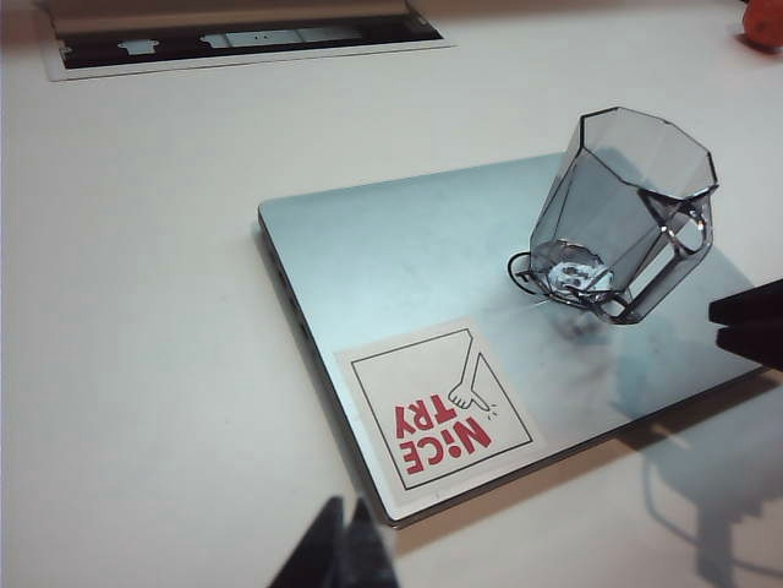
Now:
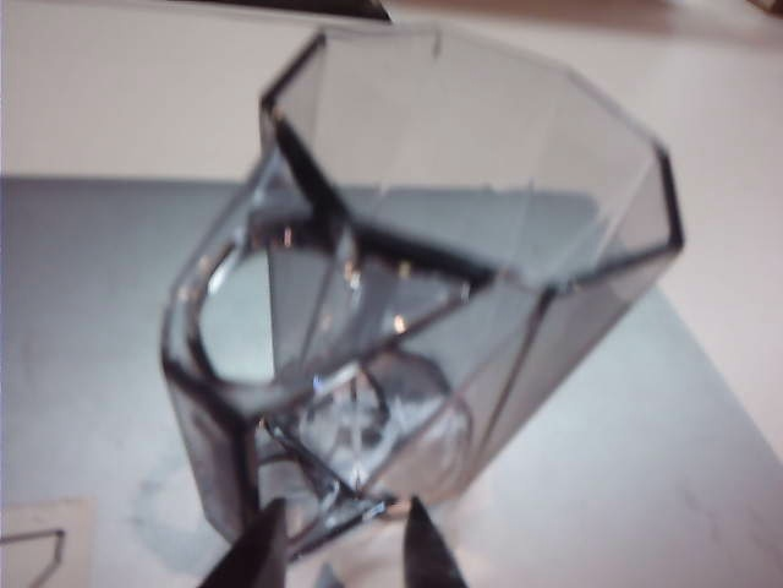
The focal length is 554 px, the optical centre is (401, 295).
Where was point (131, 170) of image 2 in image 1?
[362, 174]
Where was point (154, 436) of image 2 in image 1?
[476, 294]
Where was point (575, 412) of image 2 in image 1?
hidden
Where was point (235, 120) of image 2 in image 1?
[393, 131]
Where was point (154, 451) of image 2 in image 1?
[479, 300]
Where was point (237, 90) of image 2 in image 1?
[381, 109]
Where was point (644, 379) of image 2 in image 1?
hidden
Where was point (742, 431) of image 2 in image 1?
[715, 260]
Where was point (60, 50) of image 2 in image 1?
[269, 99]
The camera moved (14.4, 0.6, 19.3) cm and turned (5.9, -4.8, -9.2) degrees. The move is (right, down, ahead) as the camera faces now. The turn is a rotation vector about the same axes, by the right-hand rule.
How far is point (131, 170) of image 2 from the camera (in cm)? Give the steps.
Same point in image 1: (362, 174)
Lens distortion: small
Corrected for the turn = (362, 174) rotated by (-5.9, 4.8, 9.2) degrees = (424, 232)
Disparity in x = 424 - 131 = 293 px
Pixels from centre = 424 - 401 = 23 px
Depth = (focal length * move right - pixels from centre * move ahead) / disparity = (554 * 14.4 - 23 * 19.3) / 293 = (7977.6 - 443.9) / 293 = 7533.7 / 293 = 25.7 cm
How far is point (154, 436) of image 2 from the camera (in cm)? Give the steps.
Same point in image 1: (476, 294)
Lens distortion: small
Corrected for the turn = (476, 294) rotated by (-5.9, 4.8, 9.2) degrees = (519, 368)
Disparity in x = 519 - 154 = 365 px
Pixels from centre = 519 - 401 = 118 px
Depth = (focal length * move right - pixels from centre * move ahead) / disparity = (554 * 14.4 - 118 * 19.3) / 365 = (7977.6 - 2277.4) / 365 = 5700.2 / 365 = 15.6 cm
